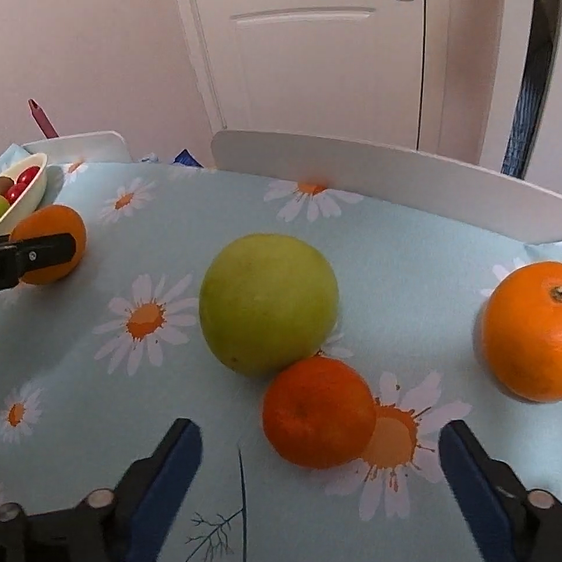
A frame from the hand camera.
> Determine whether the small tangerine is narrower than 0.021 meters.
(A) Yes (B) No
(B)
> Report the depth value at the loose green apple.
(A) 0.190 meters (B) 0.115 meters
(B)
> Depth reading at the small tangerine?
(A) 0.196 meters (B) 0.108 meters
(B)
